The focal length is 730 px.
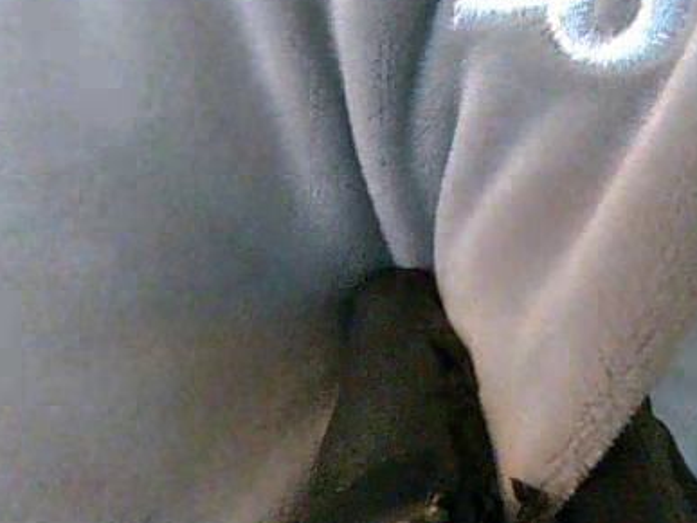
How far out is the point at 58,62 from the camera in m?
0.089

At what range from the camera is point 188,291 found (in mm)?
86

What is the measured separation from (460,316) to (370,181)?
21 mm

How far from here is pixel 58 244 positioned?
8.4 cm

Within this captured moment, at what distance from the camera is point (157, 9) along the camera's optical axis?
0.087 m

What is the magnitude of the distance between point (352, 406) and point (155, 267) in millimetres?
31

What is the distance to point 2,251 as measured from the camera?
8.5cm

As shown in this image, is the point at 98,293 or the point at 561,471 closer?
the point at 561,471

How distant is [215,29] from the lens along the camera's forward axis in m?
0.085

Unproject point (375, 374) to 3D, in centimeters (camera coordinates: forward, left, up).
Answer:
(6.8, -0.3, -1.1)

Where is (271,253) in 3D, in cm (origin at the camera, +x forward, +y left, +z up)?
(8.8, 0.9, 0.1)

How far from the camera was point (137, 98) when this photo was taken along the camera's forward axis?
86mm

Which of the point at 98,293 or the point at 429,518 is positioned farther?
the point at 98,293

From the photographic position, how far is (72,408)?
8.2 cm

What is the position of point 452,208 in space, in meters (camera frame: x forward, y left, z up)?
(0.075, -0.011, 0.005)

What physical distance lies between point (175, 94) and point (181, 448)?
0.040 m

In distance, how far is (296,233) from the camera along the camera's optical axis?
8.8 cm

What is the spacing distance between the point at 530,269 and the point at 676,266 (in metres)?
0.013

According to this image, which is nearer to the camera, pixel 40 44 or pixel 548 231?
pixel 548 231
